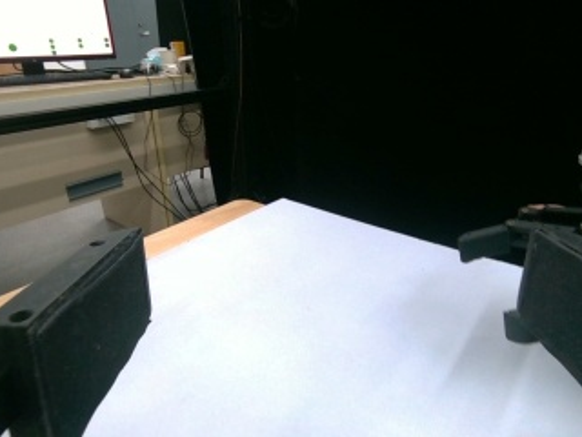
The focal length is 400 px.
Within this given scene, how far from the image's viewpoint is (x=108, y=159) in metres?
1.471

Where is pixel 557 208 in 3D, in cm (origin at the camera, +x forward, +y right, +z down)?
(31.6, 21.4, -0.8)

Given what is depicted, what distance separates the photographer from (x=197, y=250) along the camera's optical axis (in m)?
0.521

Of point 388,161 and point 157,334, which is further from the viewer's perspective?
point 388,161

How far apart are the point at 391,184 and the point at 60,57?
135.2 centimetres

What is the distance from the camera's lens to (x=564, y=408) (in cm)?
29.2

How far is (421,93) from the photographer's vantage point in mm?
1121

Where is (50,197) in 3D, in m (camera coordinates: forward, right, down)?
(1.338, -0.824, -0.072)

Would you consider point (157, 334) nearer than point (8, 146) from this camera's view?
Yes

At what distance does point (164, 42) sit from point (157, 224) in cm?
99.9

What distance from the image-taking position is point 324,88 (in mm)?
1342

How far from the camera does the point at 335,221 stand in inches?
23.47

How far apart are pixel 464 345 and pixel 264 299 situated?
0.198 meters

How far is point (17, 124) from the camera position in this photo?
93.6cm

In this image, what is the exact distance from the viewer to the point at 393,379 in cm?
32.2

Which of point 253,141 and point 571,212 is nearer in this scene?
point 571,212

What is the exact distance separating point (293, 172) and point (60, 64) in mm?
1074

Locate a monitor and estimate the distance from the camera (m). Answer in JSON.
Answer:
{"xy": [22, 28], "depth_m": 1.422}
